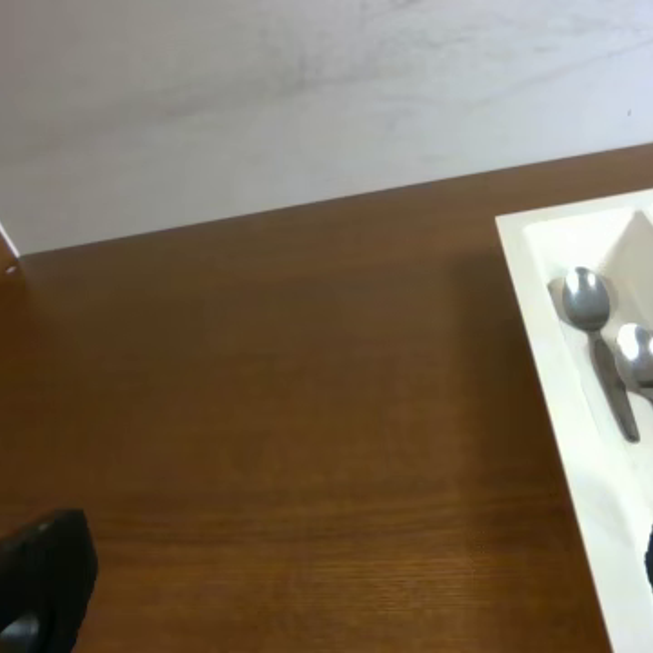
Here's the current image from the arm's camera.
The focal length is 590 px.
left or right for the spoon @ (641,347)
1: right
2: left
1
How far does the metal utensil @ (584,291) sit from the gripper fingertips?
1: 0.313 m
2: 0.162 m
1
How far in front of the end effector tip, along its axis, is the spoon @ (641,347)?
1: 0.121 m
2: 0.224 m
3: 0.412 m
2
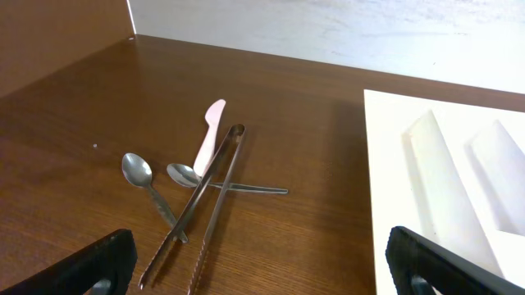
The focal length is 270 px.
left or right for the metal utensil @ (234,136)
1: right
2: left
2
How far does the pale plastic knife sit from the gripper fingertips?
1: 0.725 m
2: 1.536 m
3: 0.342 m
3
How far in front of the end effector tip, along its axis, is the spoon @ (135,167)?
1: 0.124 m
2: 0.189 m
2
